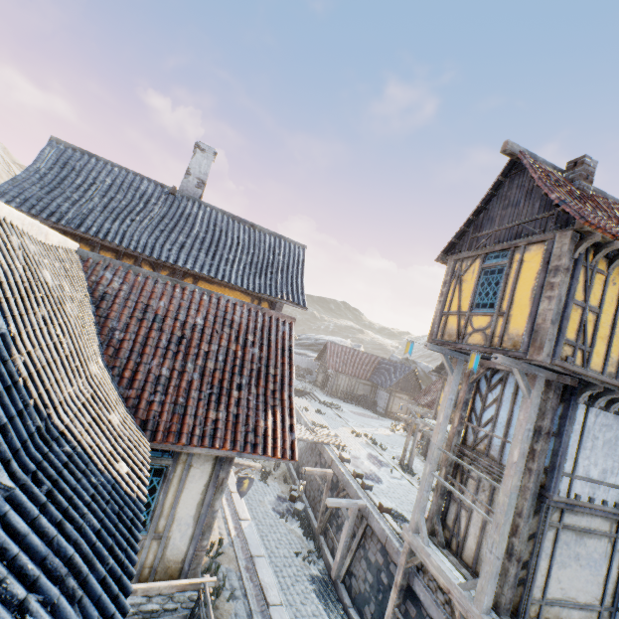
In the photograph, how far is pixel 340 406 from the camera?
3166 cm

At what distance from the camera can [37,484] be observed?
7.99ft

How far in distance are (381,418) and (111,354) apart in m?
30.3

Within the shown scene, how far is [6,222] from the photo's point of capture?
389cm

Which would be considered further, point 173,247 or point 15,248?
point 173,247

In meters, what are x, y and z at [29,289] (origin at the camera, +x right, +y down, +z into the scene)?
(-3.30, -0.23, 3.73)

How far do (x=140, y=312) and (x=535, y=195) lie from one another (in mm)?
10375

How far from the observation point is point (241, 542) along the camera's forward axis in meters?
8.79

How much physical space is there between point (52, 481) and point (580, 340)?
9.36 meters

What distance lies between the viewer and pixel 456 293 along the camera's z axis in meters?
10.1

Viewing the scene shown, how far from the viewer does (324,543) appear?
14.6 m

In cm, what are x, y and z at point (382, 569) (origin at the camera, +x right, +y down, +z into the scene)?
(254, 915, 1122)

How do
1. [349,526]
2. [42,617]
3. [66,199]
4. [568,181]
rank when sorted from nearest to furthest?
1. [42,617]
2. [568,181]
3. [66,199]
4. [349,526]

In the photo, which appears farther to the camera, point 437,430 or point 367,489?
point 367,489

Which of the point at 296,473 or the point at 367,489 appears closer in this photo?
the point at 367,489

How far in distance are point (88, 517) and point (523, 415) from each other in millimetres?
8800

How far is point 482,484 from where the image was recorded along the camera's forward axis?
9.37m

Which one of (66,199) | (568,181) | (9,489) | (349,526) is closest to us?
(9,489)

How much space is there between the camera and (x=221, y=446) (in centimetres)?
627

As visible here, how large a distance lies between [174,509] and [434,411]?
69.4ft

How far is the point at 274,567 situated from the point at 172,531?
8921 mm

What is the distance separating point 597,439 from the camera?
8047 mm

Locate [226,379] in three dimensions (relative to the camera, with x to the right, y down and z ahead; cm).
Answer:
(-189, 158, 719)
